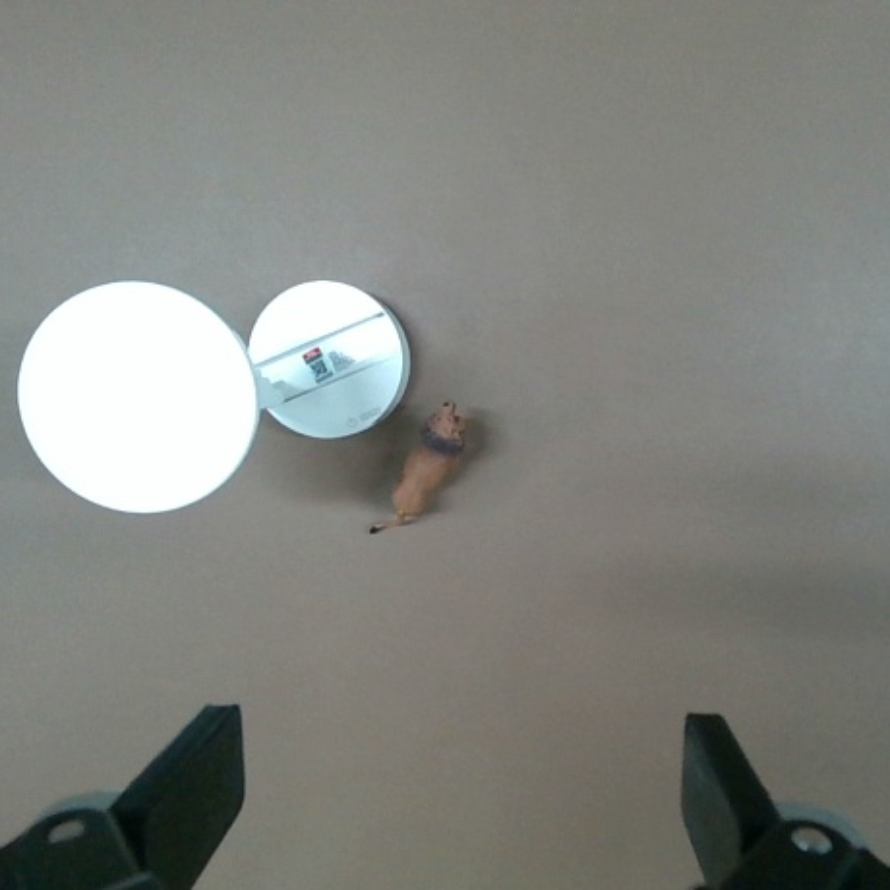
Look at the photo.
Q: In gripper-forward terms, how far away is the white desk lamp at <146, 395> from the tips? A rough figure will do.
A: ~22 centimeters
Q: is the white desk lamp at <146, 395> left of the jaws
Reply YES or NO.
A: YES
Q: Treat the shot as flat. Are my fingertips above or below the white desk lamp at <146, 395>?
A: below
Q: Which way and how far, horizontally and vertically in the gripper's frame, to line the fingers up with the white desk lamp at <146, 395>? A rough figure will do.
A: 18 centimeters left; 8 centimeters up
